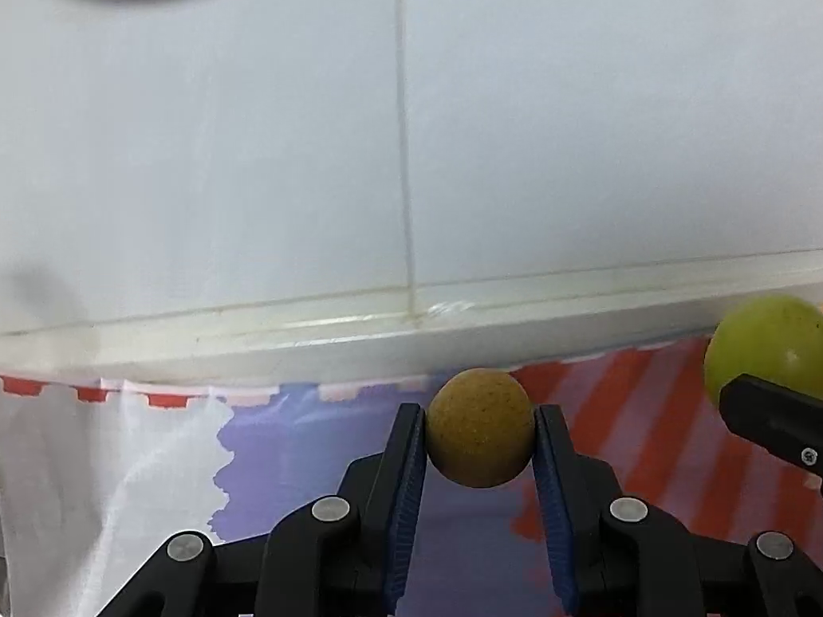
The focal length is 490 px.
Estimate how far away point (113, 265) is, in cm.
20.9
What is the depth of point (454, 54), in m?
0.189
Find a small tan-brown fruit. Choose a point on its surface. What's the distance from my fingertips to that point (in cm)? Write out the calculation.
Where the fingertips would meet: at (478, 421), depth: about 13.1 cm
Small tan-brown fruit: at (482, 412), depth: about 10.7 cm
Forward = object depth - fingertip depth = 10.7 - 13.1 = -2.4 cm
Right of the fingertips: about 0.1 cm
Down from the fingertips: about -0.8 cm
Total distance = sqrt(forward^2 + right^2 + down^2) = sqrt((-2.4)^2 + 0.1^2 + (-0.8)^2) = 2.5 cm
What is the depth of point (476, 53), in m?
0.191
